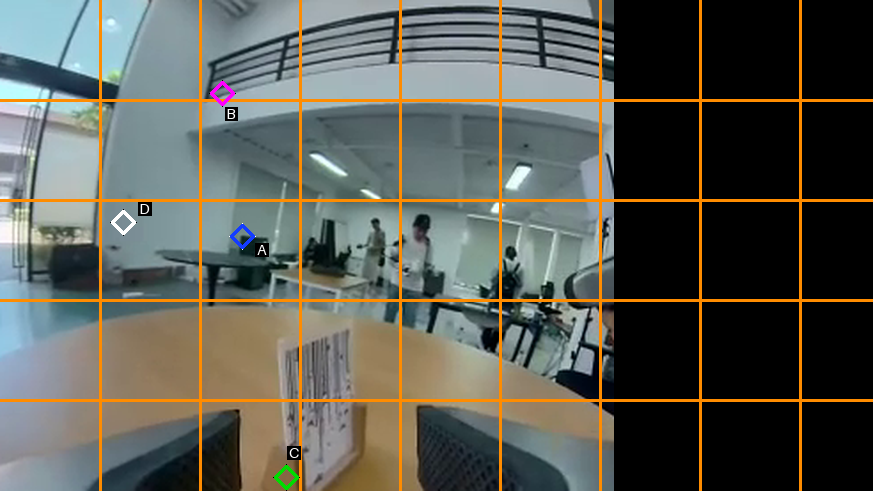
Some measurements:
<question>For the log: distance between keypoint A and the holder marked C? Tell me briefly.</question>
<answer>Around 5.08 m.</answer>
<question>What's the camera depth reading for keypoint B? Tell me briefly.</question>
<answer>Looks like 3.82 m.</answer>
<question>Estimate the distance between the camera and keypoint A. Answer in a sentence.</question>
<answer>It's about 5.06 m away.</answer>
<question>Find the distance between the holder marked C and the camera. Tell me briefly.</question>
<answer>Roughly 0.14 m.</answer>
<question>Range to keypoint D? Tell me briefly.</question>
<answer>3.37 m or so.</answer>
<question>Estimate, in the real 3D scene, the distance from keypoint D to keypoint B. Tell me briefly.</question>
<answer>Just about 2.34 m.</answer>
